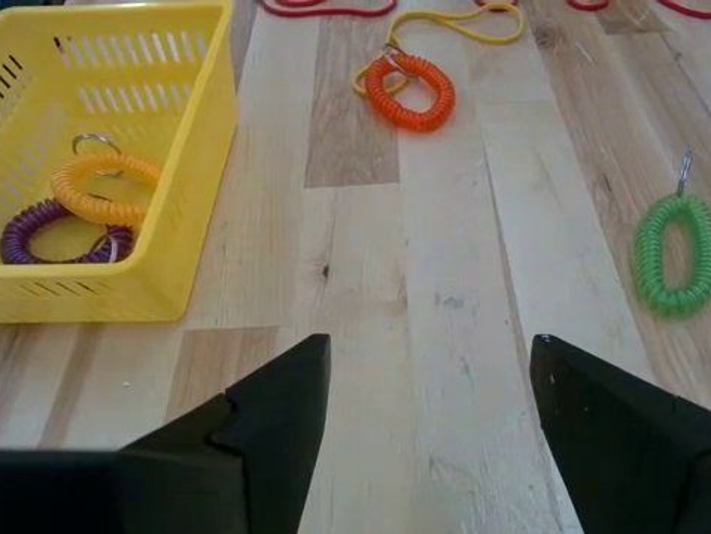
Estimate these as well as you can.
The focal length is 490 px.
Query: fingers to the green coil at pixel column 674, row 303 how far
Result: 12.8 centimeters.
Query: How far forward until the jaws are level with the orange coil at pixel column 422, row 121?
Result: 16.3 centimeters.
Query: Relative to my gripper, is the purple coil at pixel column 114, row 245 on the left or the right?
Result: Left.
